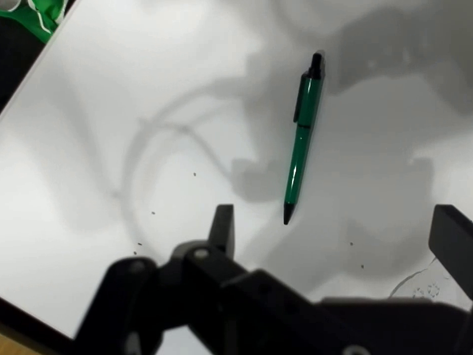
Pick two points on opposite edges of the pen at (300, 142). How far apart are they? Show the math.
True size ~ 13.8 cm
Edge pixels: (286, 224), (316, 52)
Size in pixels = sqrt((316 - 286)**2 + (224 - 52)**2) = 175 px
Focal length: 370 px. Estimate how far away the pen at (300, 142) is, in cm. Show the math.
Distance from the camera = focal length * true size / size in pixels = 370 * 13.8 / 175 = 29.2 cm
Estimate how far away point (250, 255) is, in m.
0.332
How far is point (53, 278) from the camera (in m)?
0.330
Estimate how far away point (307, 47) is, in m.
0.273
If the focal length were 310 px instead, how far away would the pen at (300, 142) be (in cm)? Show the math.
Distance from the camera = focal length * true size / size in pixels = 310 * 13.8 / 175 = 24.4 cm
